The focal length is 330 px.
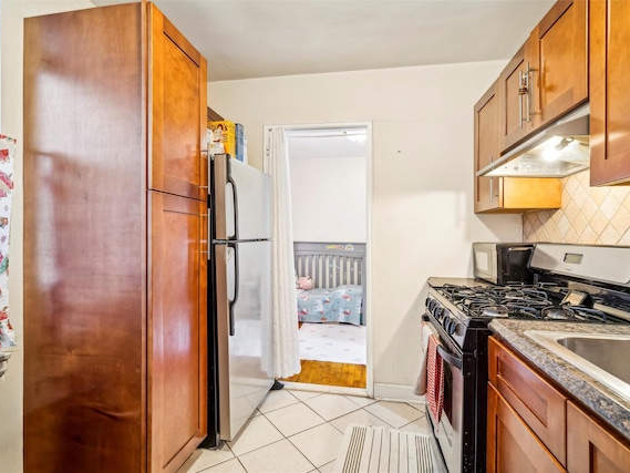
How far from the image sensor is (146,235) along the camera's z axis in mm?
1319

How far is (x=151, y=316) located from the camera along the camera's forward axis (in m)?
1.33

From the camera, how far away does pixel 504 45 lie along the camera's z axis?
2.16 m

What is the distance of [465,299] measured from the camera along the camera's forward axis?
1.55m

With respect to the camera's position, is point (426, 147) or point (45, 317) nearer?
point (45, 317)

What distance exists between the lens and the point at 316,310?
167 inches

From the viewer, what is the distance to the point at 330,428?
2.07 metres

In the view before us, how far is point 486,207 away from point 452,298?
0.81 meters

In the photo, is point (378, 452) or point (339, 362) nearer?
point (378, 452)

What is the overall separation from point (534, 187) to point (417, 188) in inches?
28.7

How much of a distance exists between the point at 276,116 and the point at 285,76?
1.04 feet

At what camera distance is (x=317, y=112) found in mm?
2567

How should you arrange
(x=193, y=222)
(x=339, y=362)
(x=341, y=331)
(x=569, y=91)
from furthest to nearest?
(x=341, y=331) > (x=339, y=362) > (x=193, y=222) > (x=569, y=91)

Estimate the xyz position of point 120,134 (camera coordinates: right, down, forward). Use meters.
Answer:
(-0.79, -0.41, 1.31)

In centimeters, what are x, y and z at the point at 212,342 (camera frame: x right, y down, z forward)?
(-58, 60, 184)

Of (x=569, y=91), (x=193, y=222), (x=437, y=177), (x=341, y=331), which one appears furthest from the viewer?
(x=341, y=331)

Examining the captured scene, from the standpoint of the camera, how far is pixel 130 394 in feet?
4.34

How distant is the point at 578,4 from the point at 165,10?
6.25 ft

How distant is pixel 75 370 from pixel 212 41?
6.56 feet

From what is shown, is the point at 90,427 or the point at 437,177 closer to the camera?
the point at 90,427

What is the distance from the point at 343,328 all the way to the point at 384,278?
184 centimetres

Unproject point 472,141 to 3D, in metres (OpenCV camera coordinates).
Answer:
(1.14, -0.69, 2.39)

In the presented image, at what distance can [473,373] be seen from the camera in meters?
1.26
